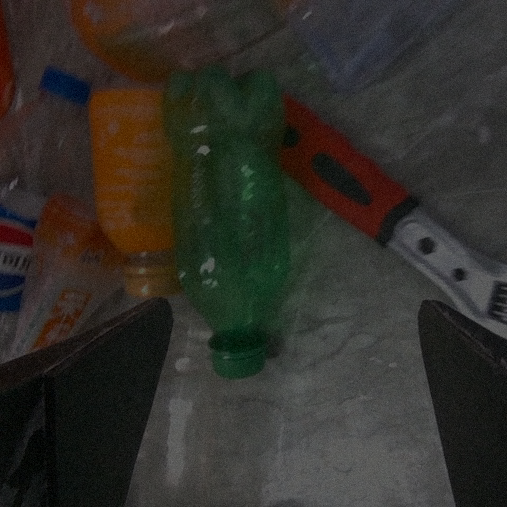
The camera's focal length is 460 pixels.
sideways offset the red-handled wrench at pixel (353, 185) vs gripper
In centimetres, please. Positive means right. 2.6
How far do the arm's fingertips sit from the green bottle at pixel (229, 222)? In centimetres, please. 8.5
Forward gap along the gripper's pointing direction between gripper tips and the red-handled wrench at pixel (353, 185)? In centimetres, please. 9.5
